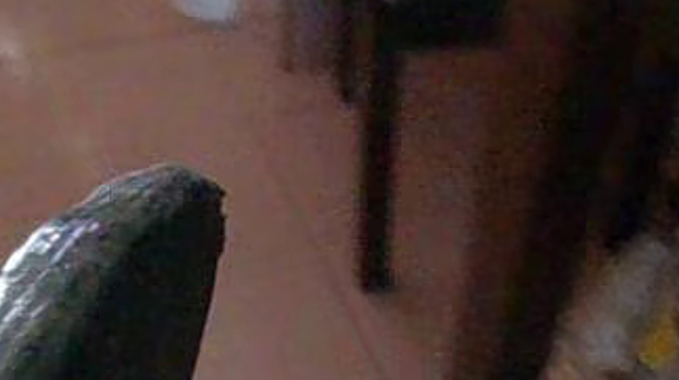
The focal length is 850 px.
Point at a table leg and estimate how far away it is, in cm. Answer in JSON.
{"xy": [570, 36], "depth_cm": 44.8}
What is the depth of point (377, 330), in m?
1.02
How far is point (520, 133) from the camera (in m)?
0.52
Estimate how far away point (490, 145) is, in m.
0.56
